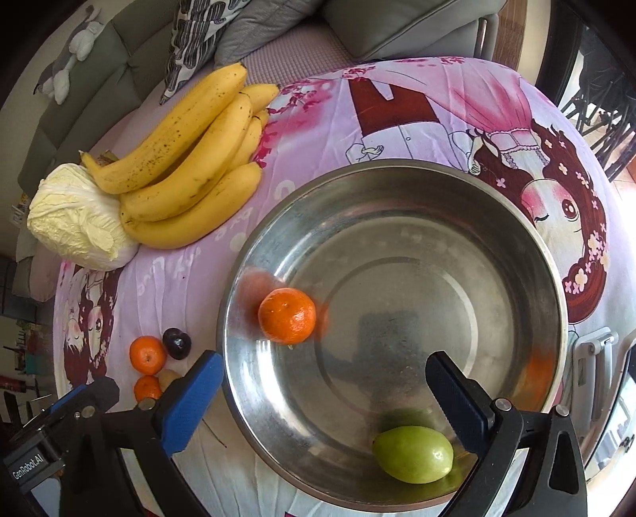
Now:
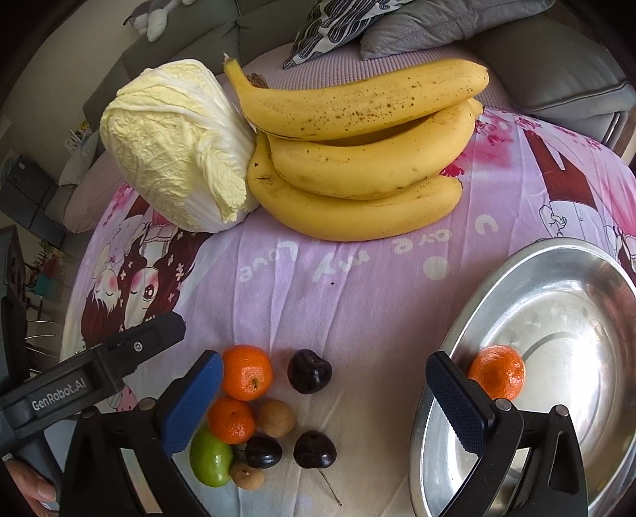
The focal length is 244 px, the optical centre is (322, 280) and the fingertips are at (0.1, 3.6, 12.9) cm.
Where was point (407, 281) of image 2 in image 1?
[221, 259]
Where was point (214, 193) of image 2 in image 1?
[96, 246]
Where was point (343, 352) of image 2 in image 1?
[194, 323]
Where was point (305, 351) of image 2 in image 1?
[170, 329]
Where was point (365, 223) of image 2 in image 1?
[190, 228]
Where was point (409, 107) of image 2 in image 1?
[179, 138]
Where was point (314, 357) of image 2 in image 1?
[176, 332]
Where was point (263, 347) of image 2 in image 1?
[155, 335]
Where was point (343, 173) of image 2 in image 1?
[157, 203]
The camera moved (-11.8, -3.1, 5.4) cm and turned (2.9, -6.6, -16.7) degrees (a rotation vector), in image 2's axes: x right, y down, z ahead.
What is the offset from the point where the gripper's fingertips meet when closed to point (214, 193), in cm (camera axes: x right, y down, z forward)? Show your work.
Same point in image 1: (96, 246)
Lens distortion: too large to triangulate
Depth by eye ~ 13.3 cm
Right of the camera ~ -6.6 cm
Down from the camera ~ -5.3 cm
Offset = (right, down, depth) - fingertips = (-6.6, -5.3, 13.3) - (0.1, 3.6, 12.9) = (-6.7, -8.9, 0.4) cm
If I closed now, would that point be between the fingertips? no
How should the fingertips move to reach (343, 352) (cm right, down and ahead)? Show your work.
Same point in image 1: (194, 323)
Lens distortion: too large to triangulate
Depth by eye ~ 16.0 cm
Right of the camera ~ 1.4 cm
Down from the camera ~ 4.9 cm
Offset = (right, down, depth) - fingertips = (1.4, 4.9, 16.0) - (0.1, 3.6, 12.9) = (1.3, 1.3, 3.1) cm
If I closed now, would that point be between the fingertips? no
